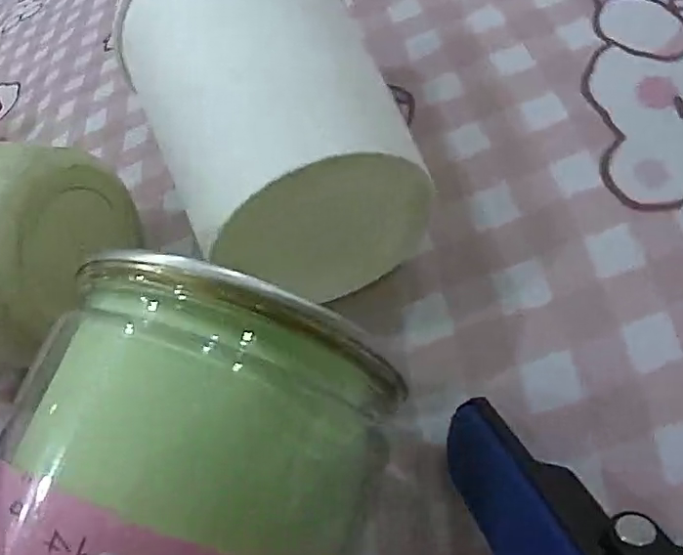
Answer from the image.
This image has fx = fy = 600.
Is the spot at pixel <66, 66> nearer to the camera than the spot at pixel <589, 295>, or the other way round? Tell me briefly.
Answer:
It looks like the spot at pixel <589, 295> is nearer.
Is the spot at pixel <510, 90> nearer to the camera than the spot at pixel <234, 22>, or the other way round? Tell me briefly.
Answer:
It looks like the spot at pixel <234, 22> is nearer.
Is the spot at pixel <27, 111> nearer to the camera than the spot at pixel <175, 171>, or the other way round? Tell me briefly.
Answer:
It looks like the spot at pixel <175, 171> is nearer.
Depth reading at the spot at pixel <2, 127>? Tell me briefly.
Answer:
I'd estimate 12.0 inches.
